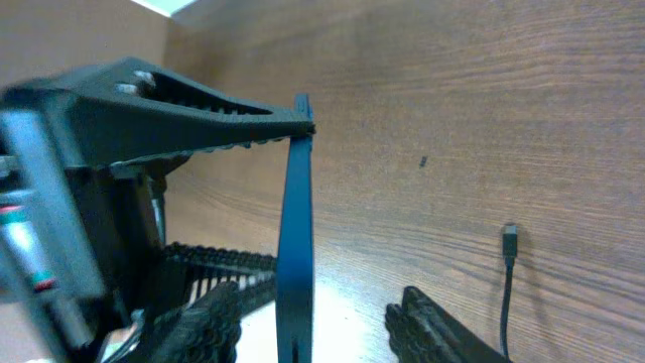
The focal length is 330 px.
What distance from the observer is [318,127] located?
0.418 meters

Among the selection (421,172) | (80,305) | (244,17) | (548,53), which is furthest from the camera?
(244,17)

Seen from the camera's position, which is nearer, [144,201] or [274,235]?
[144,201]

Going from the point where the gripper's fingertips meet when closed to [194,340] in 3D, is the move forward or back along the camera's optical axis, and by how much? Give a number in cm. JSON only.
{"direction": "back", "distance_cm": 2.9}

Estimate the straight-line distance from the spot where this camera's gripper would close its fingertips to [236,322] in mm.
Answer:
25

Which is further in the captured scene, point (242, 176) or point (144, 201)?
point (242, 176)

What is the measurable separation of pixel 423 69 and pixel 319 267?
247 mm

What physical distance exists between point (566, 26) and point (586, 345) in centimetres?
23.3

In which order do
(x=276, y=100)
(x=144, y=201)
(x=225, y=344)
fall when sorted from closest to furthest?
1. (x=225, y=344)
2. (x=144, y=201)
3. (x=276, y=100)

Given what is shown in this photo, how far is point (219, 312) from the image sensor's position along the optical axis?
7.9cm

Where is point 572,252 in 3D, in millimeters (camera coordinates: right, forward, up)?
(181, 232, -51)

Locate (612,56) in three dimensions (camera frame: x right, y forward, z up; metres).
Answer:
(0.208, 0.230, 0.088)

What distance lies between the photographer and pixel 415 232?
1.028ft

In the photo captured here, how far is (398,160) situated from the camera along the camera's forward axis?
1.100 ft

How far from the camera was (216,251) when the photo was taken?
7.13 inches

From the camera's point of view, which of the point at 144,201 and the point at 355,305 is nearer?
the point at 144,201

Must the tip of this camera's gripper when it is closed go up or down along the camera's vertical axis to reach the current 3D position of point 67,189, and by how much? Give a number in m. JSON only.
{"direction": "up", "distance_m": 0.032}

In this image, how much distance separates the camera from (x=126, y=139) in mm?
96

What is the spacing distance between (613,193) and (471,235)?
99mm

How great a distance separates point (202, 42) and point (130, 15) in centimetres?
22.7

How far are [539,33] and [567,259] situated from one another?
7.02 inches

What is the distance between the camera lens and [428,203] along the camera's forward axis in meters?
0.308

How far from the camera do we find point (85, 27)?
694 millimetres

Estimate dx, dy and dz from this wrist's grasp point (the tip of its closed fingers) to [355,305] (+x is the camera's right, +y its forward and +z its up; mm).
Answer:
(38, 255, -98)

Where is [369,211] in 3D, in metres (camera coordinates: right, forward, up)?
(0.053, 0.352, -0.033)

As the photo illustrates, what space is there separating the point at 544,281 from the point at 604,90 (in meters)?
0.144

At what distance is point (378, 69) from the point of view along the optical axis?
36.6cm
